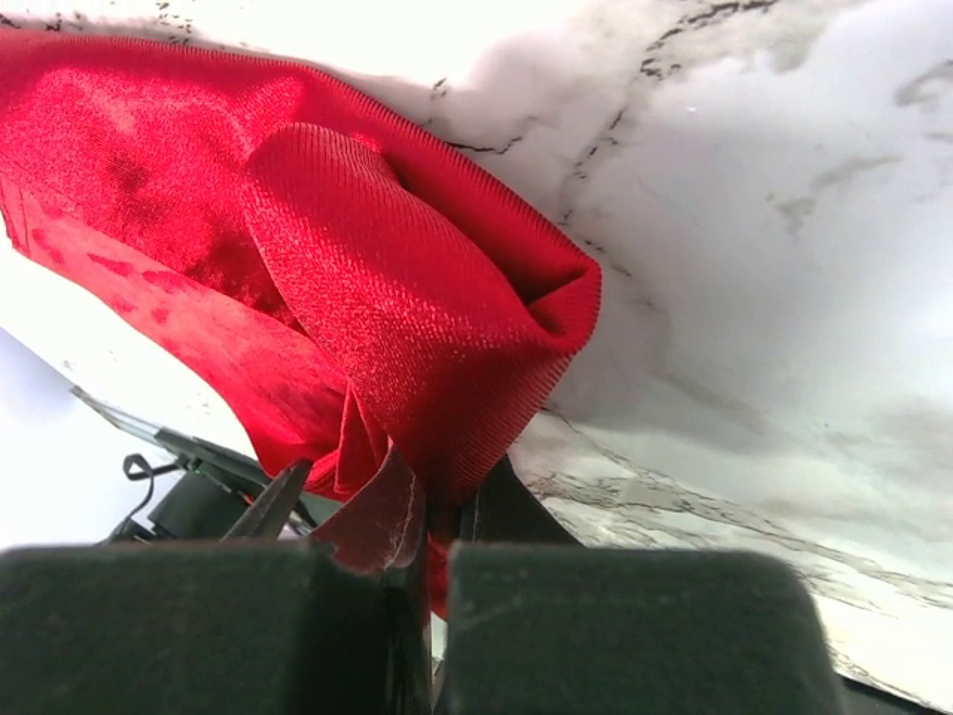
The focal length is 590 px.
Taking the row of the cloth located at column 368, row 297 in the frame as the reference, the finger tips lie below it.
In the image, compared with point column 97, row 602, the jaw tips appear higher.
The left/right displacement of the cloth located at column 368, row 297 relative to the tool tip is 1.0 cm to the left.
